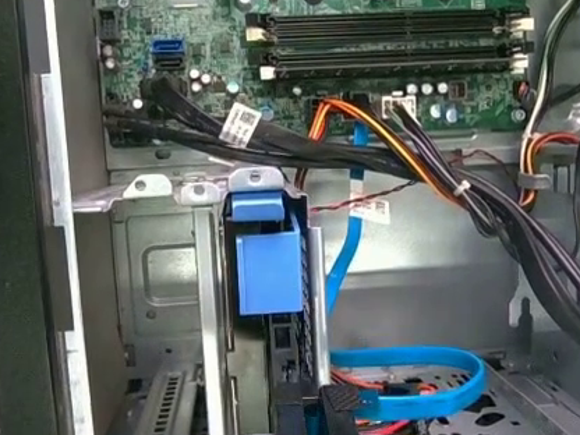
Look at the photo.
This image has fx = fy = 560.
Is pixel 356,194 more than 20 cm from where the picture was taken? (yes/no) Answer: Yes.
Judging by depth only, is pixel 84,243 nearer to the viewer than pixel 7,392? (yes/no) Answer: No.
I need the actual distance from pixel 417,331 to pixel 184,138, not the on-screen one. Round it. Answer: ~20 cm.
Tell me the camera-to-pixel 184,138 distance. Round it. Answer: ~26 cm.
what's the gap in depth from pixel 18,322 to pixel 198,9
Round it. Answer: ~14 cm.
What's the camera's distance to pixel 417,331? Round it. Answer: ~36 cm.
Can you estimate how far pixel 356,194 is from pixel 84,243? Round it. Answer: ~13 cm.
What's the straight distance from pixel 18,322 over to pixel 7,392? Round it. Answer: ~2 cm.
